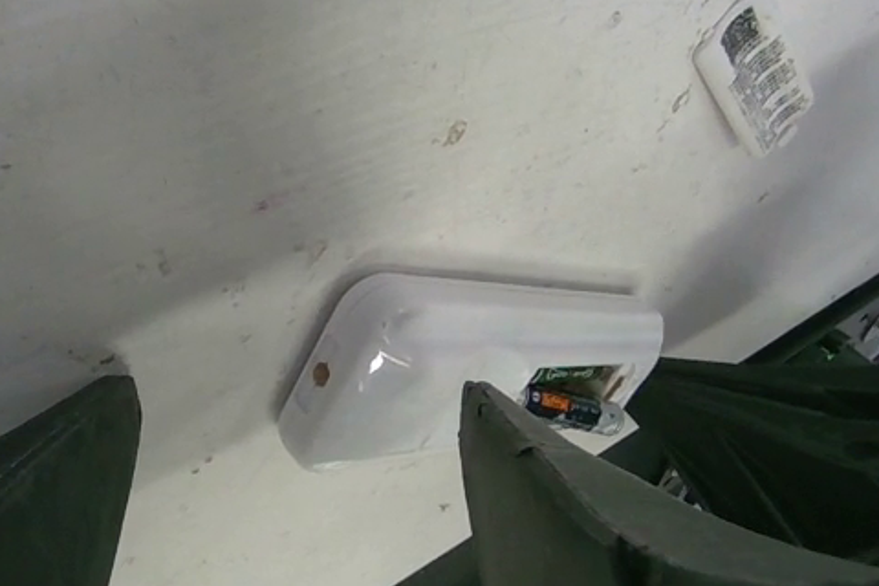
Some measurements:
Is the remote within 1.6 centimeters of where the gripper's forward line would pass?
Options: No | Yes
No
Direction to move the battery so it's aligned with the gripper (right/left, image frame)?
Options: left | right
left
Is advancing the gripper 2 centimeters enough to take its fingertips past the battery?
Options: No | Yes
No
